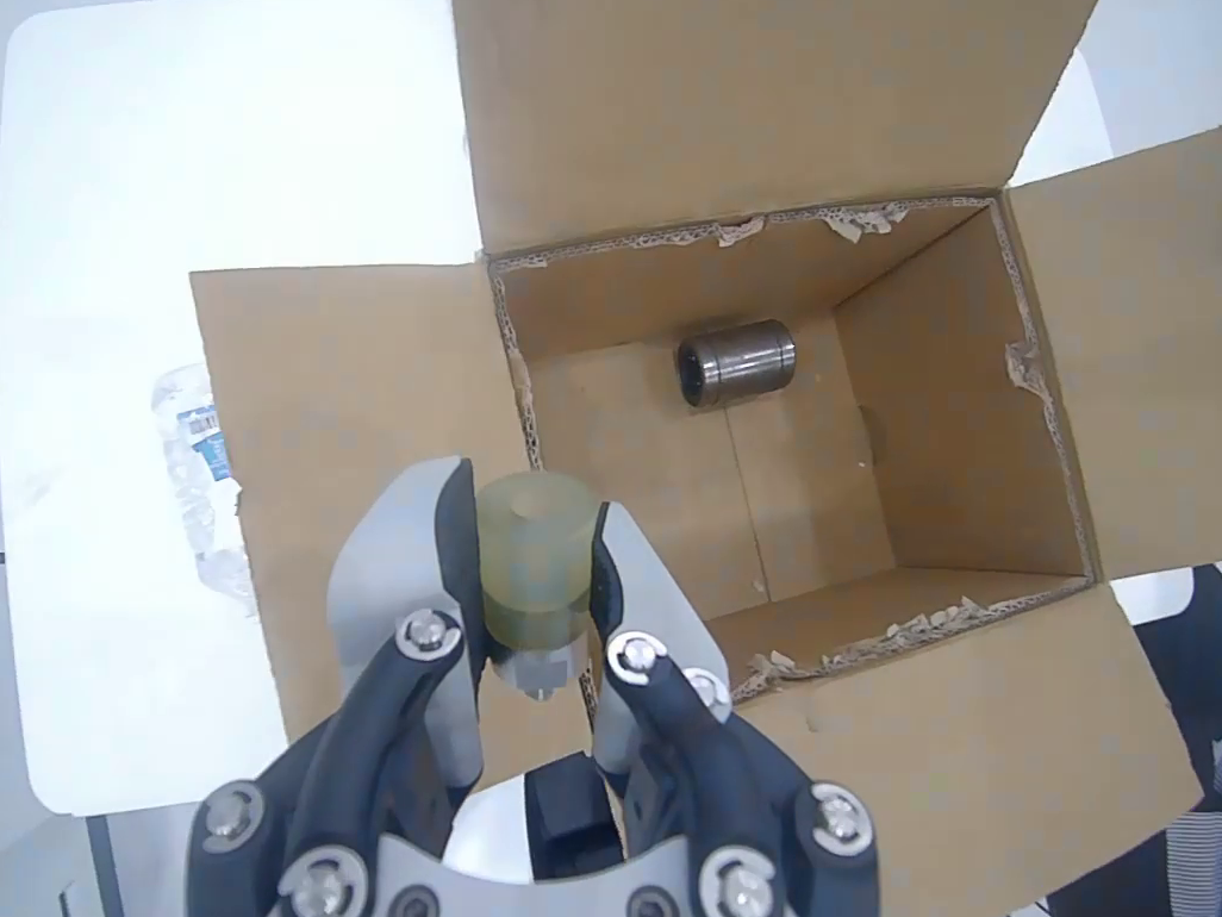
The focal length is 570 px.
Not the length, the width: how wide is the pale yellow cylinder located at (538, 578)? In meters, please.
Maybe 0.022 m.

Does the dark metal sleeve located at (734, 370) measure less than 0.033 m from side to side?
no

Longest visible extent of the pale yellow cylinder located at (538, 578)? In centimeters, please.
Roughly 3.7 cm.

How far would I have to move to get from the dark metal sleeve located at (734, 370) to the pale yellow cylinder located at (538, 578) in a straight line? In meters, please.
Somewhere around 0.328 m.

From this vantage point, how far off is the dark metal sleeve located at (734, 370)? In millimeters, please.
The depth is 392 mm.

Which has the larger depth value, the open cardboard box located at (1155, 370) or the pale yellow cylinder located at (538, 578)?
The open cardboard box is deeper.

